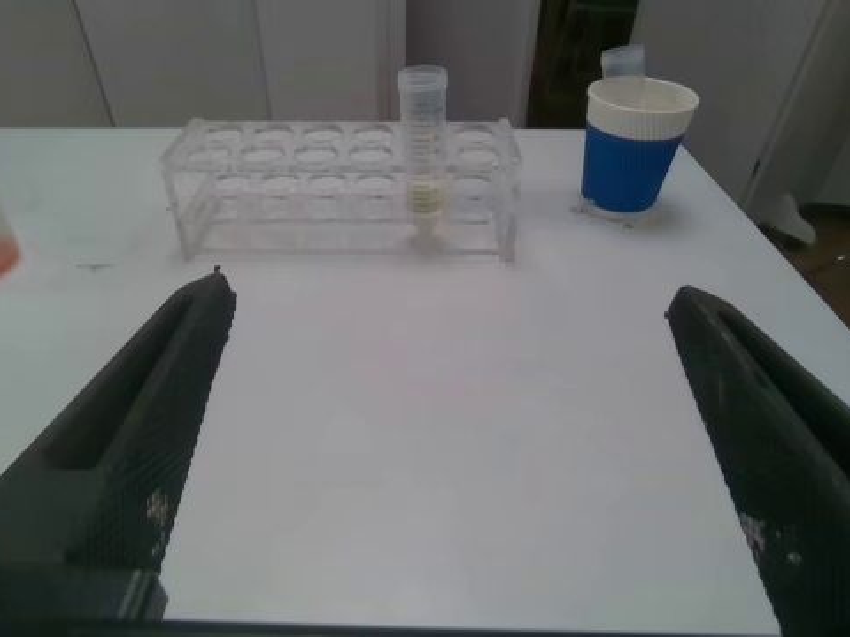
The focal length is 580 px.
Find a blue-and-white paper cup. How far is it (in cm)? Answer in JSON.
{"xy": [617, 183], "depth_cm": 43.6}
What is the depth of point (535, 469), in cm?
27.6
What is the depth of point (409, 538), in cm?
24.9
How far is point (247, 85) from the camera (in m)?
1.33
